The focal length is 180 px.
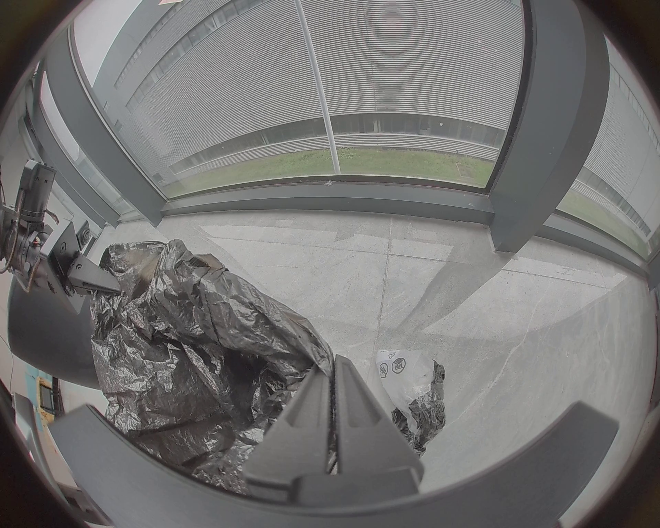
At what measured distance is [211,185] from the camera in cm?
58.0

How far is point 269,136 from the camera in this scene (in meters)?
0.393

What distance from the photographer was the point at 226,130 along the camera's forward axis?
383 mm

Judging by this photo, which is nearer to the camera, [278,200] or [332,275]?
[332,275]

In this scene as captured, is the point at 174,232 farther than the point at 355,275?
Yes

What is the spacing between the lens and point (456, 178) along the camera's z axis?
0.364 meters

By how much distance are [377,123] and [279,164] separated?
0.955ft

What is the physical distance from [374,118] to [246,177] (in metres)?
0.433

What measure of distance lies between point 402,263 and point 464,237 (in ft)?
0.563

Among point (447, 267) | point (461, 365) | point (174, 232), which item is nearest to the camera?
point (461, 365)

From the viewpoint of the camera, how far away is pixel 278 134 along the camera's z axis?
1.262ft

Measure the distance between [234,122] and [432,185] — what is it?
54.2 cm

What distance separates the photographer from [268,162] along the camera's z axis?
18.36 inches

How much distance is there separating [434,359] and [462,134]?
45.3cm

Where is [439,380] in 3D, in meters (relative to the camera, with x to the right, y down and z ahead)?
(0.154, 0.161, 0.197)

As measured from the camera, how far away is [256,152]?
1.448 feet

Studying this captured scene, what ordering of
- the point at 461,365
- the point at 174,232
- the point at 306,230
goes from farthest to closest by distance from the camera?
the point at 174,232
the point at 306,230
the point at 461,365

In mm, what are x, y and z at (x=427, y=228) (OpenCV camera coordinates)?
(226, -83, 376)

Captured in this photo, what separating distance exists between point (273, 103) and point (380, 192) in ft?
1.094

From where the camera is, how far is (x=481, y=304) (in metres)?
0.273

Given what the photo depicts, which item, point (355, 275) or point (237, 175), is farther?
point (237, 175)

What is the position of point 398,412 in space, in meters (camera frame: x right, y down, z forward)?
(0.110, 0.232, 0.220)

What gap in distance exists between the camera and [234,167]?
0.497 metres
